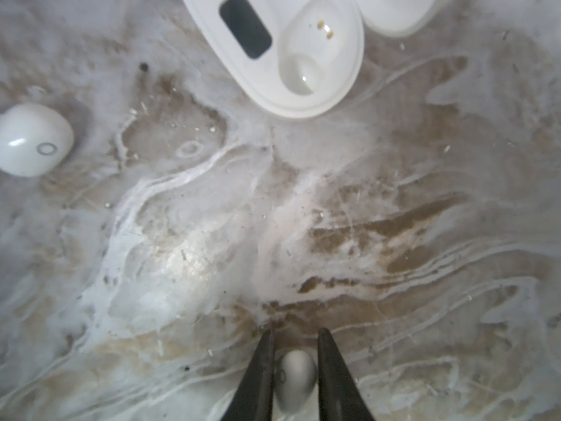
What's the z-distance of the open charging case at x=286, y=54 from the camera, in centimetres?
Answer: ~6.7 centimetres.
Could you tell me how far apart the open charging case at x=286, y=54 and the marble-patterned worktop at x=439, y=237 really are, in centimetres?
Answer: ~8.8 centimetres.
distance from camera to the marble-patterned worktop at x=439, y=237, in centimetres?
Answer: ~9.5 centimetres.
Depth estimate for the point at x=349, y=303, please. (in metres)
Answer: ~0.097 metres.
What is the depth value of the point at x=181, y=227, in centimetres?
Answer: ~9.1 centimetres.
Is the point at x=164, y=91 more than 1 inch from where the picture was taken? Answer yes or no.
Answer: Yes.
